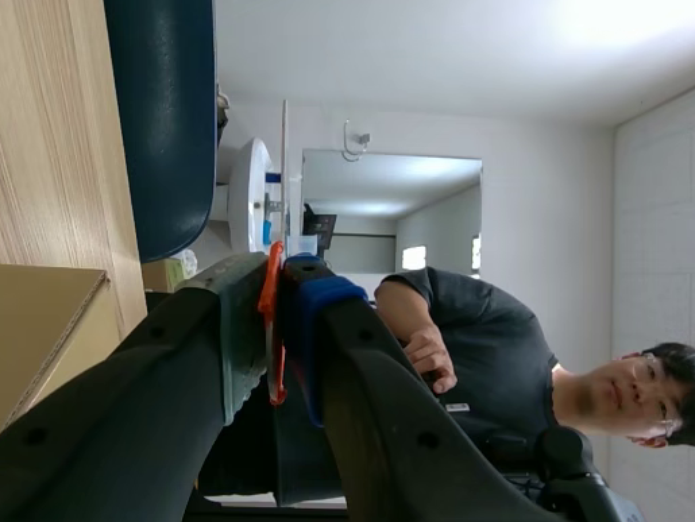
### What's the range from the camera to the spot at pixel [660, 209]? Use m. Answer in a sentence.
It's about 2.42 m away.

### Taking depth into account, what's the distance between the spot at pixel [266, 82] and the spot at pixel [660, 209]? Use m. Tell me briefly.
Roughly 1.89 m.

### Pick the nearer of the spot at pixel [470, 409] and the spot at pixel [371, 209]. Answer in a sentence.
The spot at pixel [470, 409] is closer.

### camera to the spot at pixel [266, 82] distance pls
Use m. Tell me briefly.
Approximately 2.44 m.

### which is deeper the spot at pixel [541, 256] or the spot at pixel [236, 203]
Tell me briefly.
The spot at pixel [541, 256], by depth.

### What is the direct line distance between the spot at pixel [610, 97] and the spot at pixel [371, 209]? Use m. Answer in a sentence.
They're about 1.39 m apart.

